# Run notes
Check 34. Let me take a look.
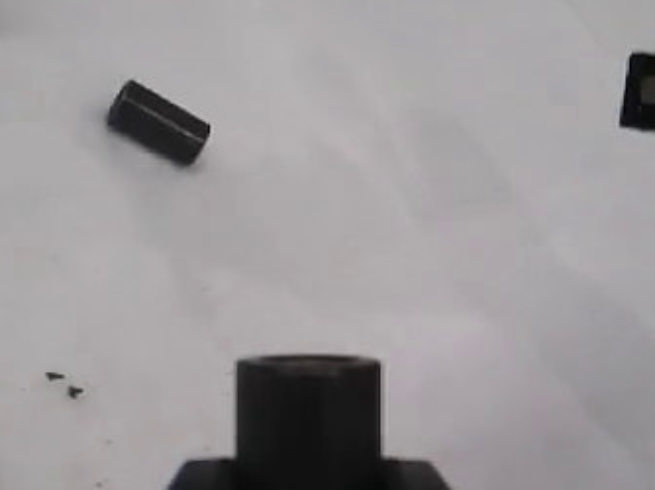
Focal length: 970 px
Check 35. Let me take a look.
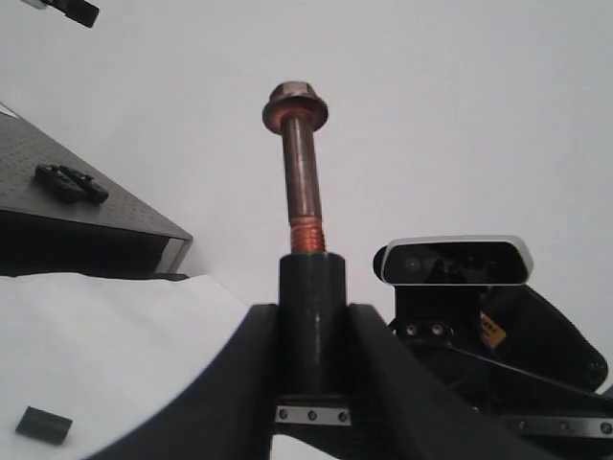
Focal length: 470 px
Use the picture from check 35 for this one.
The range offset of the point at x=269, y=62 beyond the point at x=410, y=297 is 65.5 cm.
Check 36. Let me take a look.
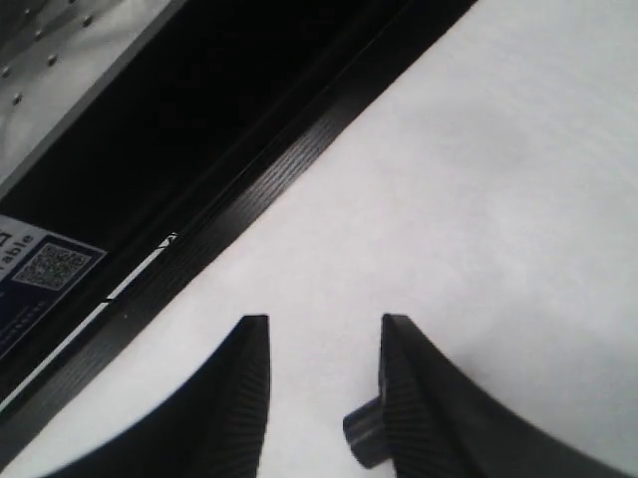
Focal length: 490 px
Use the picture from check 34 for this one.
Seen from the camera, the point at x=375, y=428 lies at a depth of 11.1 cm.
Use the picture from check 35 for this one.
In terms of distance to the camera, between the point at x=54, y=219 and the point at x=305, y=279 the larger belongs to the point at x=54, y=219.
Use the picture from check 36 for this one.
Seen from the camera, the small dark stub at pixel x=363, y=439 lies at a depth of 16.8 cm.
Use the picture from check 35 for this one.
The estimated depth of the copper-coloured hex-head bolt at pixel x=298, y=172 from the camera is 12.5 cm.
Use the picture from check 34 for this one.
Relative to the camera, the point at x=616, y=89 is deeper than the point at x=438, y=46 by 15.3 cm.
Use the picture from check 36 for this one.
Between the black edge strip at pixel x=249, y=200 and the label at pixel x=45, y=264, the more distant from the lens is the label.
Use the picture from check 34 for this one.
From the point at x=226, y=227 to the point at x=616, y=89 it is 47.5 cm.
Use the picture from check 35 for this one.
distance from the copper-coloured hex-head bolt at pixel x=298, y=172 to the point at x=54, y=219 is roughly 59.9 cm
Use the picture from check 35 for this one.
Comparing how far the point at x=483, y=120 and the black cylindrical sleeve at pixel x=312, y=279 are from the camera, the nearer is the black cylindrical sleeve at pixel x=312, y=279.
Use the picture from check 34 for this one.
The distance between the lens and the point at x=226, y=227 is 35.1 cm.
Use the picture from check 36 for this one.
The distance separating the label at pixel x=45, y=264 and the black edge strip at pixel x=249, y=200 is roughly 12.8 cm.
